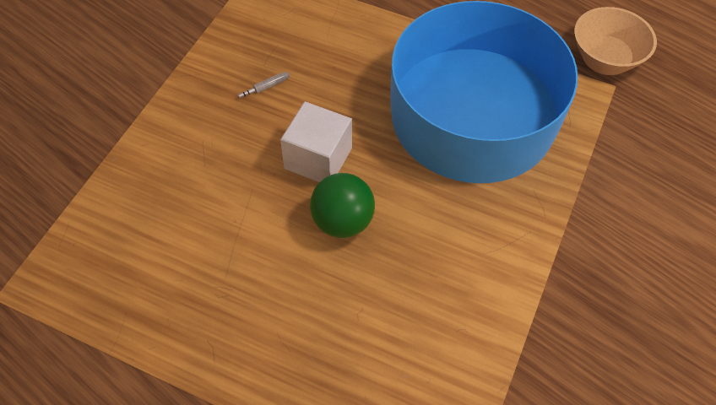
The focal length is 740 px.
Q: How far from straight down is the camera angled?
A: 32 degrees.
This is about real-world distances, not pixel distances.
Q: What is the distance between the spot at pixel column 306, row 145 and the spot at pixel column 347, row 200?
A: 0.054 m.
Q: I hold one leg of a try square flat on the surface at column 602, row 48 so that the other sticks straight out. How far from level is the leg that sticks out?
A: 90 degrees.
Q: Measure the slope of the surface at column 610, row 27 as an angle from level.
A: 61 degrees.
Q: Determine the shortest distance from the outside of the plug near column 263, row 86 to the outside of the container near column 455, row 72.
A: 0.081 m.
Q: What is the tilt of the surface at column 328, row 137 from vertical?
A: 90 degrees.
